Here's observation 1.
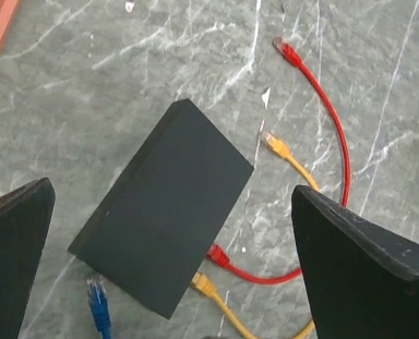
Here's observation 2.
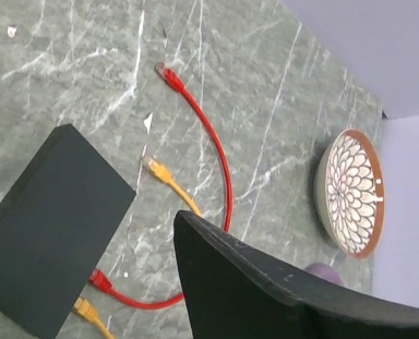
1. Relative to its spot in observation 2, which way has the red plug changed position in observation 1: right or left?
right
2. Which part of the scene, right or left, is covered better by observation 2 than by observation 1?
right
